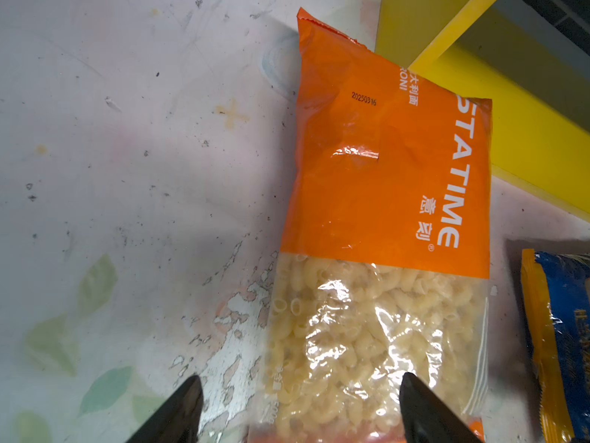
[request] how far from the orange bag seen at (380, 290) are the gripper tips right now
(A) 1.9 centimetres
(B) 7.7 centimetres
(C) 3.9 centimetres
[reply] B
